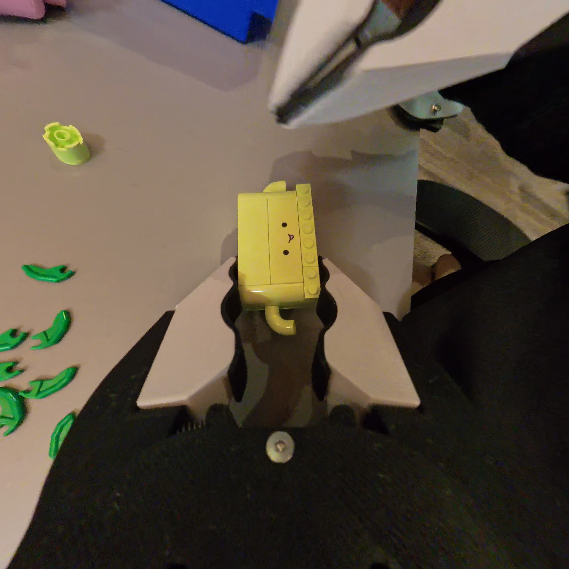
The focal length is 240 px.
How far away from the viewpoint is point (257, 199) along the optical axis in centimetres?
13.0

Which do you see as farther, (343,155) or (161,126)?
(343,155)

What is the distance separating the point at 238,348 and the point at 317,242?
0.12m

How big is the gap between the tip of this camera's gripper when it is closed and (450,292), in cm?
12.2

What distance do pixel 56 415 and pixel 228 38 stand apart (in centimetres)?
29.2

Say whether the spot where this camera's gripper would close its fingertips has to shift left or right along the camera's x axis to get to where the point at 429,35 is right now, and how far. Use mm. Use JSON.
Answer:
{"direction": "right", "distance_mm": 35}

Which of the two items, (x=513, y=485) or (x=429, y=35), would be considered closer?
(x=429, y=35)

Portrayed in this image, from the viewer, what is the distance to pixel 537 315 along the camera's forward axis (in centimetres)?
14.0

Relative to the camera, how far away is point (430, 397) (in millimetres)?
64

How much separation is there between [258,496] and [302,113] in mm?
90

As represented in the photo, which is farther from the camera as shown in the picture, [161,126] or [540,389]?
[161,126]

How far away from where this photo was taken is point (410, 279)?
0.672 feet

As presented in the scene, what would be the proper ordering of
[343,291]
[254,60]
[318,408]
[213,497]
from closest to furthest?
[213,497] → [343,291] → [318,408] → [254,60]

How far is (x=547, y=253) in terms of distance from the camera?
159 millimetres

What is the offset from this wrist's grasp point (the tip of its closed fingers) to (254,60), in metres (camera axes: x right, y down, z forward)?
(-0.026, -0.183, 0.057)

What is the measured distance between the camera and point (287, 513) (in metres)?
0.04

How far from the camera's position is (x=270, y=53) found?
8.66 inches

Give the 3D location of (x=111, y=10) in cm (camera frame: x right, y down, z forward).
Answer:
(-12.4, -19.8, 17.2)

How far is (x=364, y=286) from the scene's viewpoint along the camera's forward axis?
186 mm

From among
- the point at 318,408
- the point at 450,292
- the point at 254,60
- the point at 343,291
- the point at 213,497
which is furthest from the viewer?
the point at 254,60

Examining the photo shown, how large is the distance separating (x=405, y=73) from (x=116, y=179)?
15.4 centimetres

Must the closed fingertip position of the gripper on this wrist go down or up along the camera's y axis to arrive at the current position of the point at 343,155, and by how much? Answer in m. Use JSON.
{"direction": "up", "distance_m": 0.103}

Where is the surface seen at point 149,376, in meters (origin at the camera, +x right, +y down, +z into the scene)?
(-0.039, 0.026, 0.068)

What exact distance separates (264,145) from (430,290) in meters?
0.19

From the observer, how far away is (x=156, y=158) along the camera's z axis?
0.15 metres

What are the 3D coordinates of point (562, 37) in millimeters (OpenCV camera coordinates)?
(74, -66, 64)

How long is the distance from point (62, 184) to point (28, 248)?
3.9 centimetres
